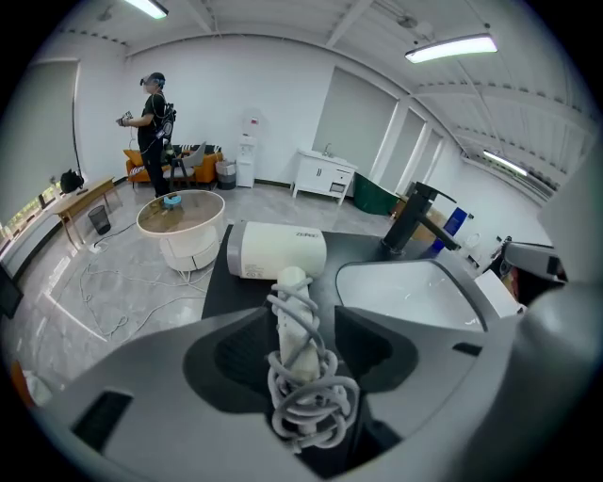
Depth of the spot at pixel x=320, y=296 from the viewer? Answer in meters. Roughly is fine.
The estimated depth of the spot at pixel x=320, y=296 from the camera is 0.19 meters.
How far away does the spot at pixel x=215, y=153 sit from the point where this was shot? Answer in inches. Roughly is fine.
In camera coordinates, the spot at pixel x=215, y=153 has a depth of 73 inches.
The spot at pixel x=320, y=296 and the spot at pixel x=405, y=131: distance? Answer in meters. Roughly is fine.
The spot at pixel x=320, y=296 and the spot at pixel x=405, y=131 sit about 3.93 meters from each other.
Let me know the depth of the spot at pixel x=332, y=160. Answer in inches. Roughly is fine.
Relative to the camera, the spot at pixel x=332, y=160 sits at a depth of 82 inches.
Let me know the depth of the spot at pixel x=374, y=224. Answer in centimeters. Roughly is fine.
The depth of the spot at pixel x=374, y=224 is 236 centimeters.
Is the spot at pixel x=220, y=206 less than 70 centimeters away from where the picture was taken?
nope
